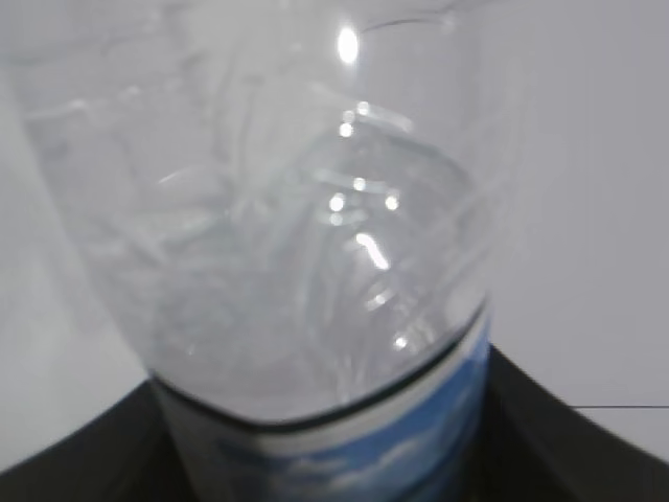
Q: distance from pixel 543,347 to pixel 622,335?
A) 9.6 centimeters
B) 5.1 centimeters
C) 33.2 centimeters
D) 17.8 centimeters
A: B
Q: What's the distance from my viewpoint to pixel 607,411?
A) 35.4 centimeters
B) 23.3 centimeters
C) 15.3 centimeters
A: A
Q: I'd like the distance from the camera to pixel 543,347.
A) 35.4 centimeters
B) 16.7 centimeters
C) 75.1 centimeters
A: A
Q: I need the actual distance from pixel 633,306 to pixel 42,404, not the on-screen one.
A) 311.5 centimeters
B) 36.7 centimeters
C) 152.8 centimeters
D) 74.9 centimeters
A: B
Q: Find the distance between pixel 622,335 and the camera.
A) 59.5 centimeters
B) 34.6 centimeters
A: B
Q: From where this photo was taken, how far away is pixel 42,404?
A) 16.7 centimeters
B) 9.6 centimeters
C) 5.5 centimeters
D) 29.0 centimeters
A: D
